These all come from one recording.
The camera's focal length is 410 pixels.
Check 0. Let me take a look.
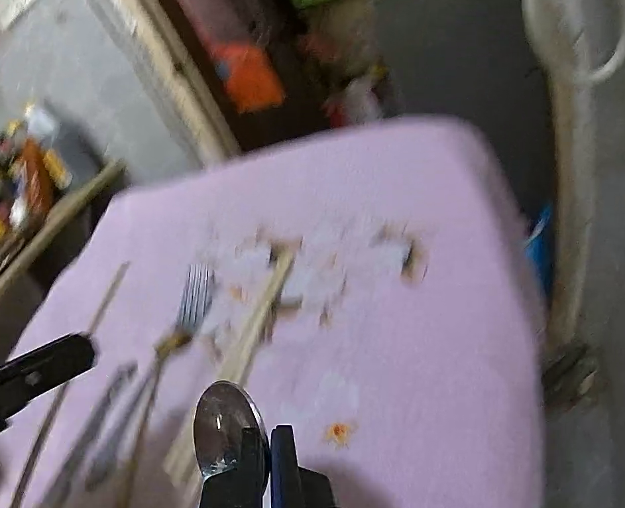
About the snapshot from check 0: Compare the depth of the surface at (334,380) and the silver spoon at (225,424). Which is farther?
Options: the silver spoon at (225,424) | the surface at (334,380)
the surface at (334,380)
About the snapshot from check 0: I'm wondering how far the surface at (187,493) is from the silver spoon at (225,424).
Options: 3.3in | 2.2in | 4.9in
3.3in
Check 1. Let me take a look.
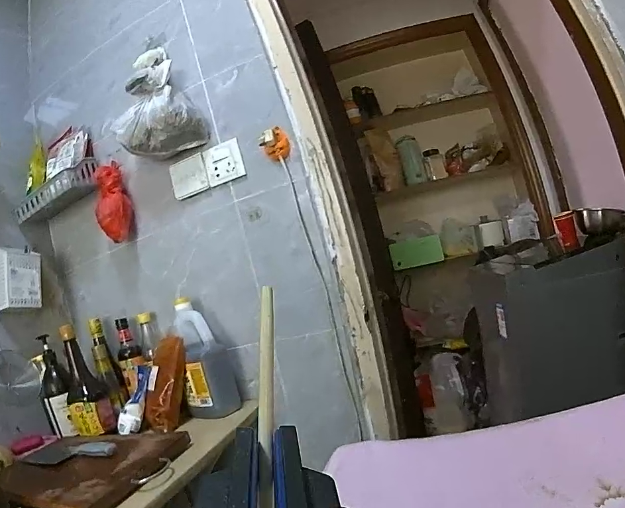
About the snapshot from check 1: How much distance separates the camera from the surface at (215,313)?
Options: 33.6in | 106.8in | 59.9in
33.6in
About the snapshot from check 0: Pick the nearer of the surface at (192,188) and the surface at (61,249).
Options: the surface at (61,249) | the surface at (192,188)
the surface at (192,188)
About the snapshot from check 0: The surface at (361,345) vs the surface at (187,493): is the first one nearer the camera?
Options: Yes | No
No
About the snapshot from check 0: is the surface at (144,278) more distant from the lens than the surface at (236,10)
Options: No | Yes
No
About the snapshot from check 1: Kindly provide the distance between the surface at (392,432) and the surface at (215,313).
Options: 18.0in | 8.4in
18.0in
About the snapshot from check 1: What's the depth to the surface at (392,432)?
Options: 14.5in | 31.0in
31.0in
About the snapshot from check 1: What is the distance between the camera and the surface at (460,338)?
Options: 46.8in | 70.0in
70.0in
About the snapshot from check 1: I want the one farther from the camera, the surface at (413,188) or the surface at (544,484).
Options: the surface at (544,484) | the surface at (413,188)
the surface at (413,188)
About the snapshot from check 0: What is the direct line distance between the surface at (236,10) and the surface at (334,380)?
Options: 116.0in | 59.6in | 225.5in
59.6in
